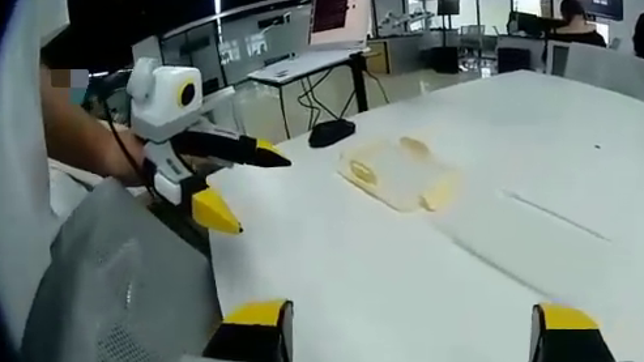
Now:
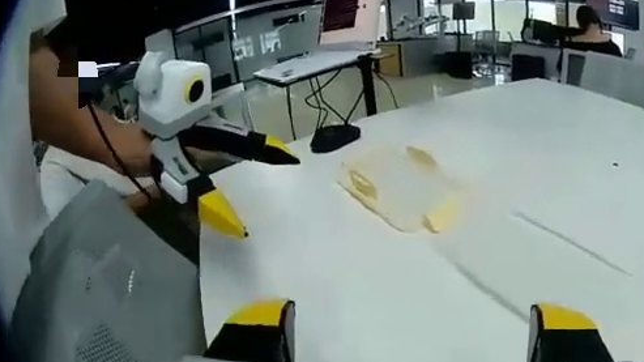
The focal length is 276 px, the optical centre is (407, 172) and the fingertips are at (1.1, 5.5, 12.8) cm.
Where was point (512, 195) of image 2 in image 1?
[501, 177]
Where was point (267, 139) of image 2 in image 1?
[257, 142]
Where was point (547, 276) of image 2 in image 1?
[539, 248]
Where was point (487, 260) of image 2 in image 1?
[482, 234]
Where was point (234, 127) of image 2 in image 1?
[225, 131]
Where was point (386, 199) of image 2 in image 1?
[384, 184]
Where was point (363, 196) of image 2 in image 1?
[364, 183]
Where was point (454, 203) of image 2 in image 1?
[448, 185]
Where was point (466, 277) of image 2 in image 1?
[464, 249]
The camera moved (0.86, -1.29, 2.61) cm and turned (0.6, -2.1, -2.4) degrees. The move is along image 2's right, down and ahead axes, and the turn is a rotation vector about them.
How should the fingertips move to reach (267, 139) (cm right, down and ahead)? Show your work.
Same point in image 1: (257, 142)
Lens distortion: too large to triangulate
Depth by eye ≈ 27.8 cm
Right of the camera ≈ -15.7 cm
Down from the camera ≈ -3.8 cm
Offset = (right, down, depth) - fingertips = (-15.7, -3.8, 27.8) - (1.1, 5.5, 12.8) = (-16.8, -9.3, 15.0) cm
Would closing now pinch that exact spot? no
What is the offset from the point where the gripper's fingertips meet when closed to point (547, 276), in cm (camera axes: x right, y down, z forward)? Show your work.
Same point in image 1: (539, 248)
Lens distortion: too large to triangulate
Depth by eye ≈ 21.6 cm
Right of the camera ≈ 12.8 cm
Down from the camera ≈ 9.5 cm
Offset = (right, down, depth) - fingertips = (12.8, 9.5, 21.6) - (1.1, 5.5, 12.8) = (11.7, 4.0, 8.8) cm
Would closing now pinch that exact spot? no
